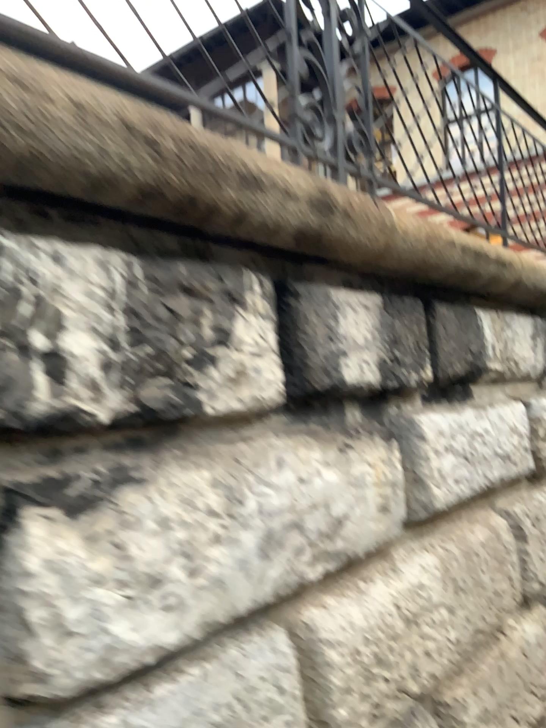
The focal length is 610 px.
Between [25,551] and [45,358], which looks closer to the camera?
[25,551]

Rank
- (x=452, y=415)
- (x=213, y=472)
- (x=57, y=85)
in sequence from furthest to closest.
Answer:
(x=452, y=415) → (x=213, y=472) → (x=57, y=85)

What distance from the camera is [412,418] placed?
80.4 inches

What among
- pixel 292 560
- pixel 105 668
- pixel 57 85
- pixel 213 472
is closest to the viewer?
pixel 57 85

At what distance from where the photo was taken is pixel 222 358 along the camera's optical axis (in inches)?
53.1

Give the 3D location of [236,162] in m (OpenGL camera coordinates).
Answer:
(-0.07, 0.40, -1.25)

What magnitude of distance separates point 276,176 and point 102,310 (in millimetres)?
503

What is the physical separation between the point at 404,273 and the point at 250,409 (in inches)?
36.6

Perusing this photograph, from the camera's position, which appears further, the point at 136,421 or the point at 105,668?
the point at 136,421

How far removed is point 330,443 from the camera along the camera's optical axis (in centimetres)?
165

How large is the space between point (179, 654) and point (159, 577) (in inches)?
7.3

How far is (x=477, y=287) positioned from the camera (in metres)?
2.35

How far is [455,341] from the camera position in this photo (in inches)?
93.4

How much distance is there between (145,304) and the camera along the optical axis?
1.19 m

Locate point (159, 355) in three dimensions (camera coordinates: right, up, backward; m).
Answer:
(-0.22, 0.00, -1.22)

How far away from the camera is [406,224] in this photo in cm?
187

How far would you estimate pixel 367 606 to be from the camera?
1.61 m

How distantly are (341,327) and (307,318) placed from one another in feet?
0.54

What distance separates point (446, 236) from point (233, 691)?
1.53 m

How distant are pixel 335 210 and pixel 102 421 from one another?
31.9 inches

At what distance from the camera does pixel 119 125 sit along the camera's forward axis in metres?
1.02

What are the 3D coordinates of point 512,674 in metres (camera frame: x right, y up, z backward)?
(0.90, -1.20, -2.30)

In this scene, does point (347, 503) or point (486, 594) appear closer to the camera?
point (347, 503)
